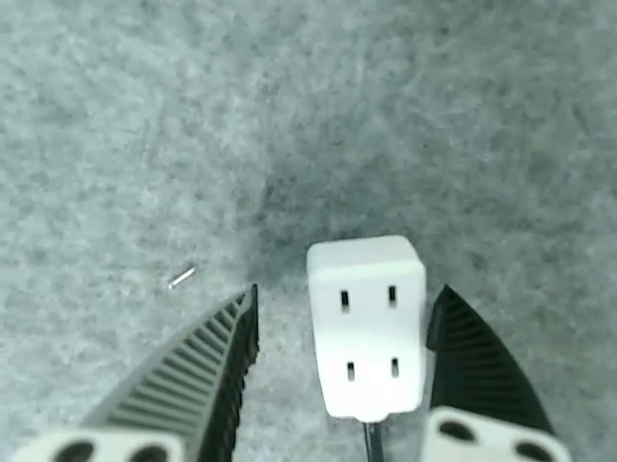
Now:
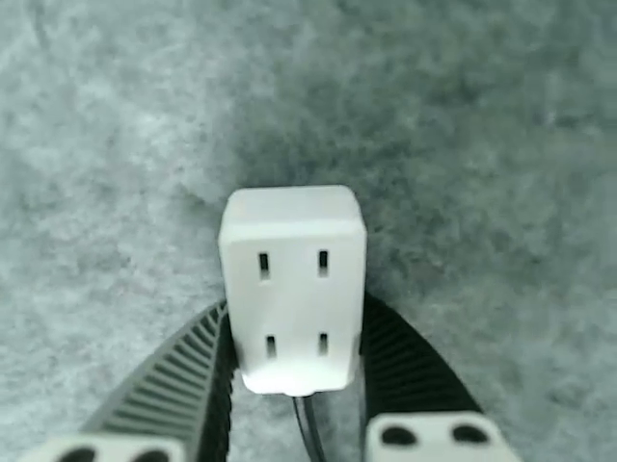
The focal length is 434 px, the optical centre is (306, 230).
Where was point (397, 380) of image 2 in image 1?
on the gripper
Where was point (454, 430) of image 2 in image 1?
on the gripper
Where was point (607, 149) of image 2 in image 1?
out of view
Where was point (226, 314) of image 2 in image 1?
on the gripper
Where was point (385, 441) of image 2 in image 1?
on the gripper
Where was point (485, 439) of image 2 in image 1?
on the gripper
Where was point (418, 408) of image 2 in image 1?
on the gripper
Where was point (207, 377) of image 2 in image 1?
on the gripper
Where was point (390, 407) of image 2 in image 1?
on the gripper
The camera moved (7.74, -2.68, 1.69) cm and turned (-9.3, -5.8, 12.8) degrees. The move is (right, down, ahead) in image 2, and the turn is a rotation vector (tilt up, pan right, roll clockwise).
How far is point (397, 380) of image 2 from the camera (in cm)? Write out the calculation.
In image 1: it moves with the camera, so can't triangulate
Estimated depth ≈ 8.9 cm
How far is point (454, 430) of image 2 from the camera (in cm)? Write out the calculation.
In image 1: it moves with the camera, so can't triangulate
Estimated depth ≈ 7.5 cm
